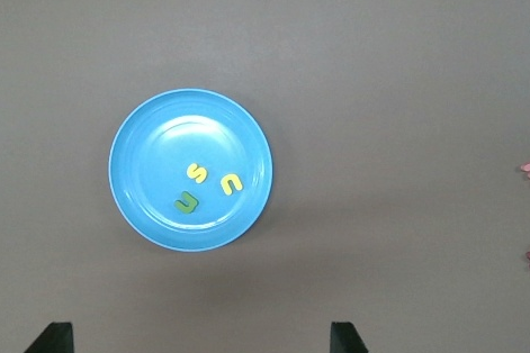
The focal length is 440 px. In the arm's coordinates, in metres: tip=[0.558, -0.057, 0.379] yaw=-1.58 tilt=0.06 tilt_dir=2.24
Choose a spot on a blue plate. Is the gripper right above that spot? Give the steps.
Blue plate: pixel (190, 159)
Where the gripper would land: (236, 179)
Offset right in the picture ≈ -0.056 m
Offset up in the picture ≈ 0.025 m
Picture right, in the arm's axes = (cos(yaw), sin(yaw)) = (cos(-1.58), sin(-1.58)) = (-0.009, -1.000)
Picture up, in the arm's axes = (-sin(yaw), cos(yaw)) = (1.000, -0.009)
Move = offset right · picture right + offset up · picture up = -0.056 · (-0.009, -1.000) + 0.025 · (1.000, -0.009) = (0.026, 0.056) m
New position = tip + move = (0.558, -0.057) + (0.026, 0.056) = (0.584, -0.001) m
Length of the move = √(0.026² + 0.056²) = 0.062 m
Lined up (within 0.02 m)? 0.062 ≥ 0.02, so no
